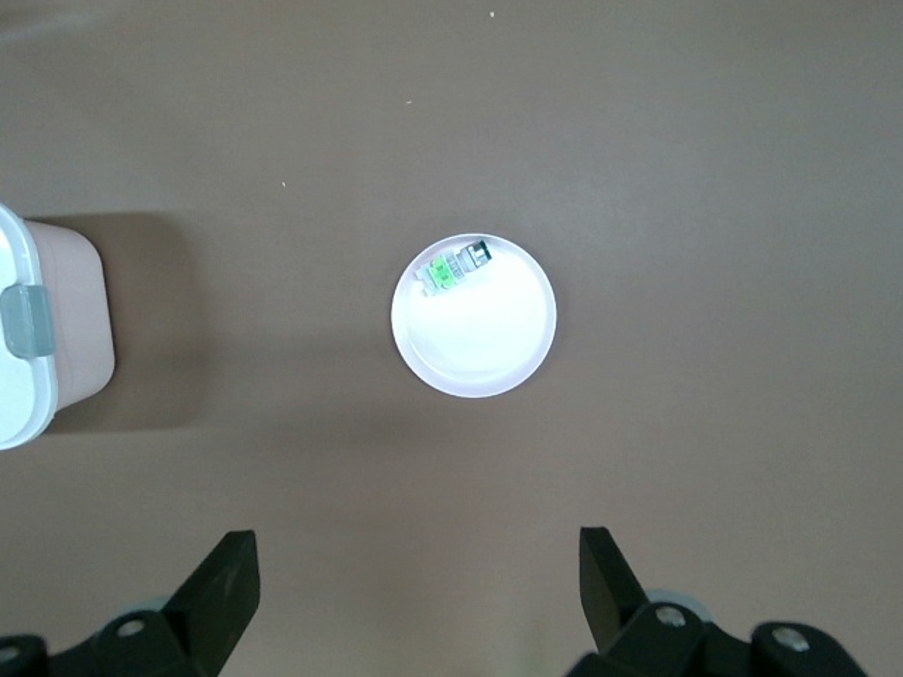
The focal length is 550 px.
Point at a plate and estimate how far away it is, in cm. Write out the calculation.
Pixel: (474, 339)
Endpoints: (391, 315), (556, 315)
Size in the image = 556 − 391 = 165 px
Actual size ≈ 18.6 cm
Depth = focal length × actual size / size in the image = 550 × 18.6 / 165 = 62.0 cm
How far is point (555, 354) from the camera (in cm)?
63.3
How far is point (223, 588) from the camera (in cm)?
12.6
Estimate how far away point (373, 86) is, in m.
0.599
